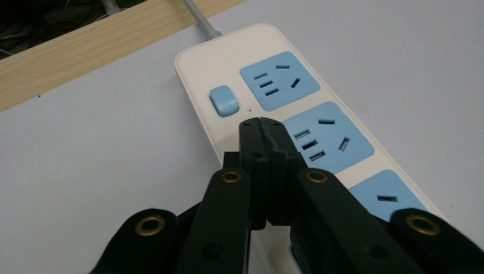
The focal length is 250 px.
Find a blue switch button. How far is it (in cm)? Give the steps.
Position in the image: (223, 98)
Opposite edges: (213, 106), (233, 96)
Apparent span = sqrt((233 - 213)^2 + (106 - 96)^2) = 22 px
Actual span: about 1.1 cm
Depth = focal length * actual span / apparent span = 250 * 1.1 / 22 = 12.5 cm
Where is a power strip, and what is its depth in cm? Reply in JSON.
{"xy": [249, 78], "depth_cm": 13.9}
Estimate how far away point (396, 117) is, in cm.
15.6
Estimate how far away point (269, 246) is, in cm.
8.4
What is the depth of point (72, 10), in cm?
127.8
